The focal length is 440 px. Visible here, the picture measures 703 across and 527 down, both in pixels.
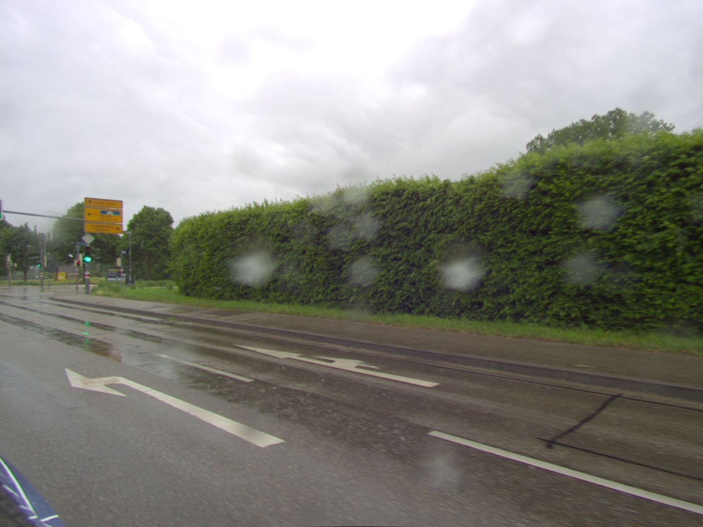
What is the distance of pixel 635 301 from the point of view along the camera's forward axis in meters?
8.62

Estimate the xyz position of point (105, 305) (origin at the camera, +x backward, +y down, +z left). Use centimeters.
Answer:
(-1893, 176, 1047)

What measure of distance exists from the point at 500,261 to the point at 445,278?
1.53 metres

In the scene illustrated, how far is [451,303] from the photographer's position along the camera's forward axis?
37.2 ft

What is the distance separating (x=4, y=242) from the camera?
220ft

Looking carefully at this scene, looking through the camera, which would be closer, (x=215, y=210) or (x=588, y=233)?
(x=588, y=233)

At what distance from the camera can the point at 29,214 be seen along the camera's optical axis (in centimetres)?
2985

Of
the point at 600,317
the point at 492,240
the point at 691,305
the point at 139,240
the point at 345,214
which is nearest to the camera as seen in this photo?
the point at 691,305

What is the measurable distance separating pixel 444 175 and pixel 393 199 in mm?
1685

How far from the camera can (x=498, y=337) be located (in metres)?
9.09

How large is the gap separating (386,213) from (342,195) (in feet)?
7.25

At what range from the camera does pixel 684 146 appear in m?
8.07

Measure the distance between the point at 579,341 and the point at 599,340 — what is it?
354mm

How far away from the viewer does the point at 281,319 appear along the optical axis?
42.9 feet

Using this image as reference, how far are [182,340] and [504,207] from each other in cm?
1728

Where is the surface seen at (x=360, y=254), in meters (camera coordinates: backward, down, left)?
(-13.61, -0.26, -0.30)

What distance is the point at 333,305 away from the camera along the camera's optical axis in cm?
1425

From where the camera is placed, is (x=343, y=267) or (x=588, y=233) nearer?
(x=588, y=233)

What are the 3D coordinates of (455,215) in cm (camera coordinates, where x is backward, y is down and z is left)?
(-1124, -120, -269)

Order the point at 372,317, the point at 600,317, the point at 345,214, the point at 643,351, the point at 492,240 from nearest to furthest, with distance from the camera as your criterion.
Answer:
the point at 643,351, the point at 600,317, the point at 492,240, the point at 372,317, the point at 345,214

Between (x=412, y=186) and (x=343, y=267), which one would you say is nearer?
(x=412, y=186)

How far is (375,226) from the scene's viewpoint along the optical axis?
42.2 ft

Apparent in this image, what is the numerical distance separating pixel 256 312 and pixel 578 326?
9.82 metres
